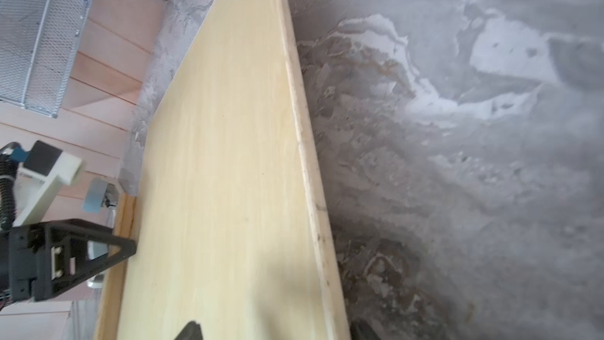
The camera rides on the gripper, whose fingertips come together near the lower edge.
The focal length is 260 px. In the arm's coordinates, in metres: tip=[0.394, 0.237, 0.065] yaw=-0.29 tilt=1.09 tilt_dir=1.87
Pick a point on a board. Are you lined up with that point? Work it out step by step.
Board: pixel (234, 262)
Going straight down, the gripper lands at: (280, 336)
Offset right in the picture ≈ -0.034 m
Offset up in the picture ≈ 0.027 m
Picture right, in the arm's axes = (cos(yaw), sin(yaw)) = (cos(-0.29), sin(-0.29)) = (0.958, -0.286)
Picture up, in the arm's axes = (-sin(yaw), cos(yaw)) = (0.286, 0.958)
Move = offset right × picture right + offset up × picture up = -0.034 × (0.958, -0.286) + 0.027 × (0.286, 0.958) = (-0.025, 0.036) m
Goal = tip + move = (0.394, 0.237) + (-0.025, 0.036) = (0.369, 0.273) m
Distance to move = √((-0.025)² + 0.036²) = 0.044 m
Lined up (within 0.02 m)? 0.044 ≥ 0.02, so no
